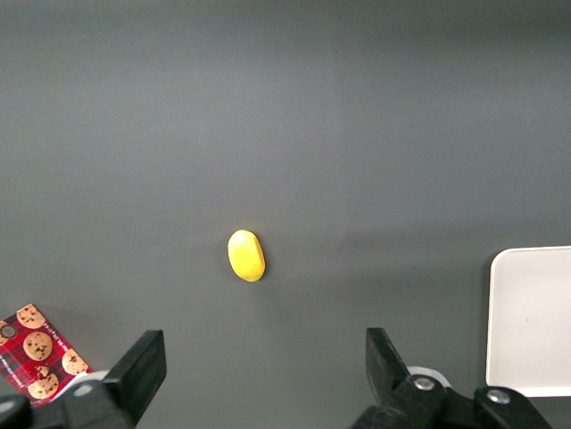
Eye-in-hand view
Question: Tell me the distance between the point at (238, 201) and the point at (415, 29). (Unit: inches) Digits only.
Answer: 14.5

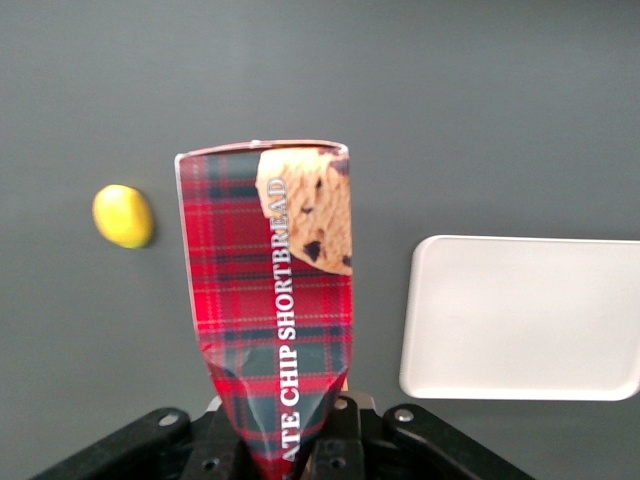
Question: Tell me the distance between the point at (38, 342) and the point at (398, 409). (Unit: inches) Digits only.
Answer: 25.8

